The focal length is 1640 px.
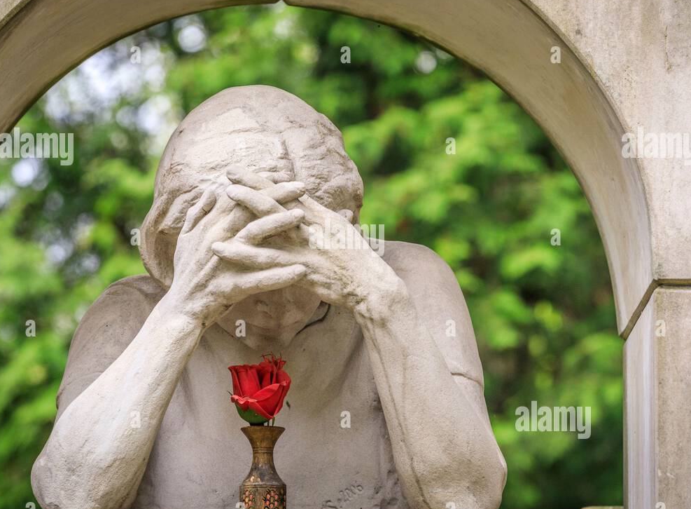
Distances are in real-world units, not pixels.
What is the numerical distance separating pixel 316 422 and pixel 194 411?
46cm

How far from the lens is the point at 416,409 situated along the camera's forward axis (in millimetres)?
5503

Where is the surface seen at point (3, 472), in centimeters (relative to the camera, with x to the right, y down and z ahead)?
(-248, 158, 1191)

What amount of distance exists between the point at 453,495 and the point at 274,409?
2.20 feet

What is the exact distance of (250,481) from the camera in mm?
5555

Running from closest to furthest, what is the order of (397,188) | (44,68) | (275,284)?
(275,284), (44,68), (397,188)

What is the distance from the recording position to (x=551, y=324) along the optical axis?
12.0 metres

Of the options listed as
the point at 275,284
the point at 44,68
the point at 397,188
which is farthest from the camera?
the point at 397,188

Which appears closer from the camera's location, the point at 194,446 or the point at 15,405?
the point at 194,446

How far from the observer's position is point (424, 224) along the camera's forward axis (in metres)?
11.5

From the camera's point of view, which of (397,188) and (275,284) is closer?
(275,284)

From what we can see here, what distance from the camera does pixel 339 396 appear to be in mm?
6202

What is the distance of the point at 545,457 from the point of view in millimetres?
11501

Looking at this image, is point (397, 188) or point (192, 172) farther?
point (397, 188)

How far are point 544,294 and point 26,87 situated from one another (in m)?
6.37

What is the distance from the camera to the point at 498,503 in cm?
567

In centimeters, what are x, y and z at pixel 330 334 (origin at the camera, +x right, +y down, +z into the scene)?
(-6, 30, 622)

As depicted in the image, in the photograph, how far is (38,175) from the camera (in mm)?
12774

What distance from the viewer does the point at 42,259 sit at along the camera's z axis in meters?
12.1

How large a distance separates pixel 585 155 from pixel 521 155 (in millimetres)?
5201

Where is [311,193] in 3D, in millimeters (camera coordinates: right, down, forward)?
(-116, -211, 5655)

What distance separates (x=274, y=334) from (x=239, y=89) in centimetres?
91

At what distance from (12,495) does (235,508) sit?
6.17 m
